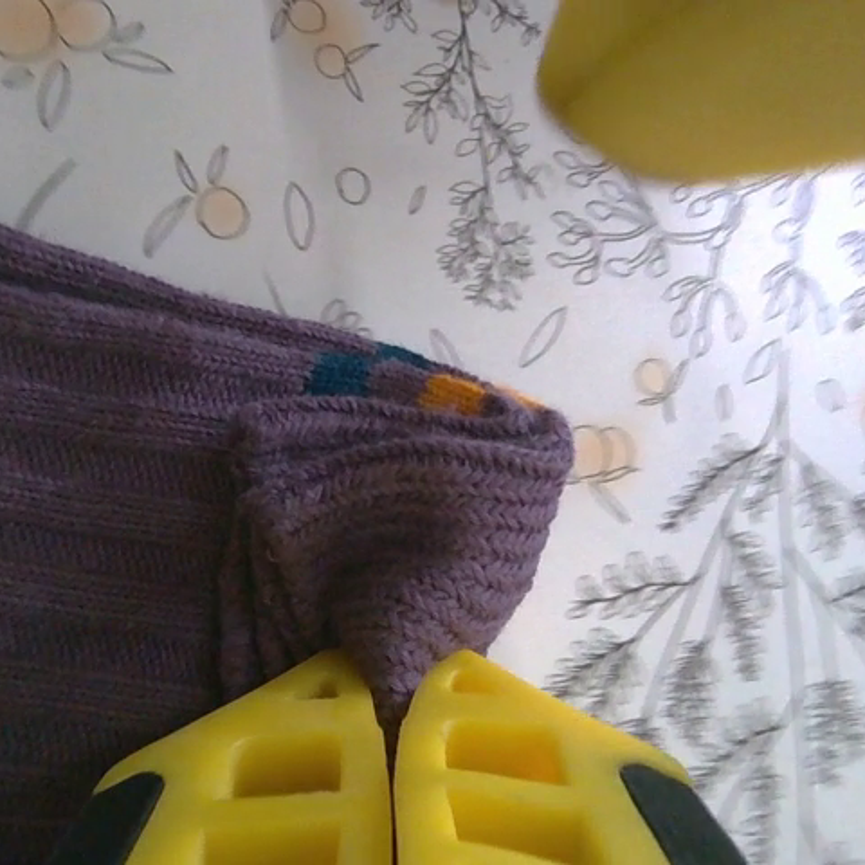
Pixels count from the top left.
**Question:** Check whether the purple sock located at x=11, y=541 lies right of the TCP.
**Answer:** no

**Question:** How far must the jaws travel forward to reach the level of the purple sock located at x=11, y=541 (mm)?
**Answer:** 6

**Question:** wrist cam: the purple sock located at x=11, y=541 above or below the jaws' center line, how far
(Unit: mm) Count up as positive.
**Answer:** +19

